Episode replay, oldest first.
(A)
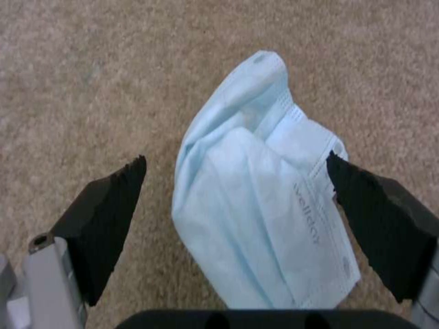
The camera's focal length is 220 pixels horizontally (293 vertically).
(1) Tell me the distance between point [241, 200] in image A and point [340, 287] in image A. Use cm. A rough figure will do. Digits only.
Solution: 6
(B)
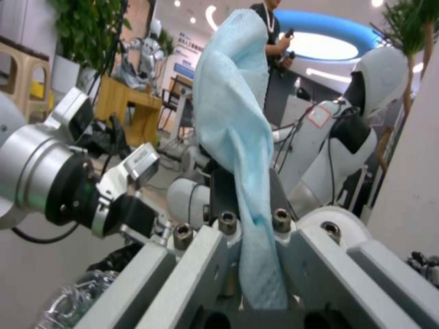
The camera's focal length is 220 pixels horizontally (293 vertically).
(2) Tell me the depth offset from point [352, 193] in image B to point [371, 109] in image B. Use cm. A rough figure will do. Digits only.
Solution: -115
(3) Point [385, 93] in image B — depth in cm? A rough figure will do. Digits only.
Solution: 83
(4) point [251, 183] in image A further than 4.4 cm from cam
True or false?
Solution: true
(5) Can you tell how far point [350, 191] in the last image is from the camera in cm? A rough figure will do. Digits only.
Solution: 201
